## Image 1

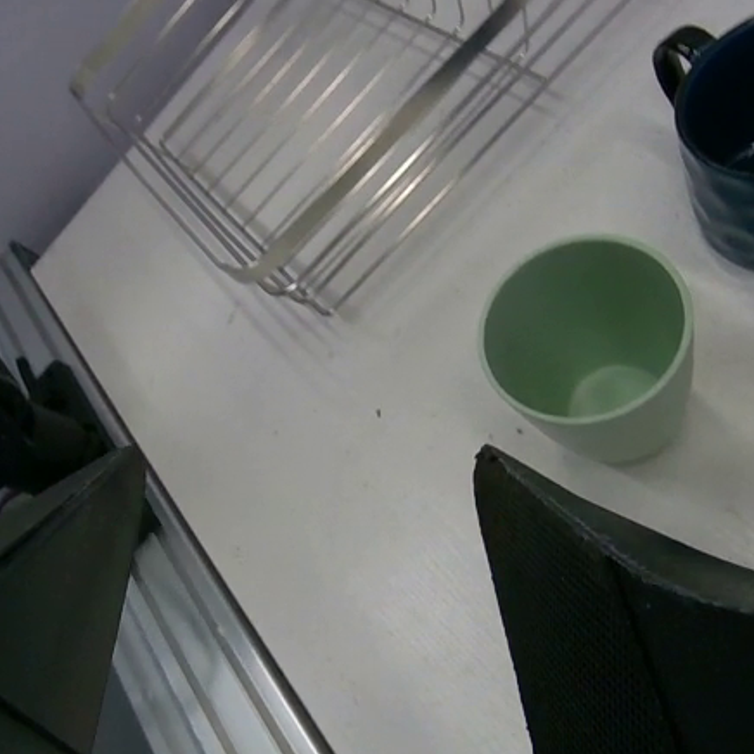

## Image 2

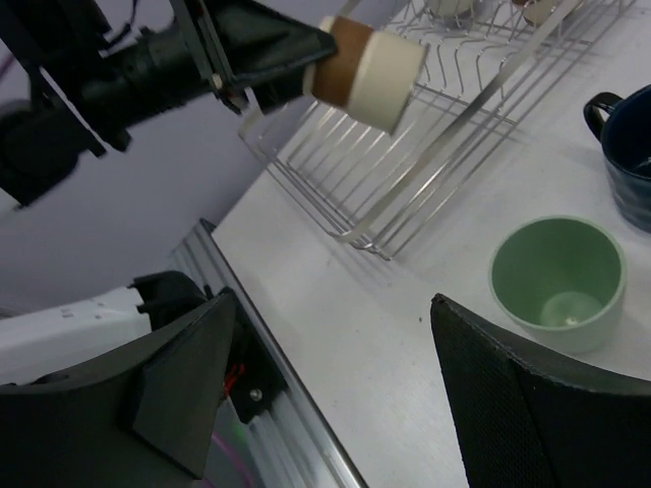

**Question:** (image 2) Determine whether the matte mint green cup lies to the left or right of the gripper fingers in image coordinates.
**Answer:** Right

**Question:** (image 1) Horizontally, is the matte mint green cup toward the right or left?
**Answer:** Right

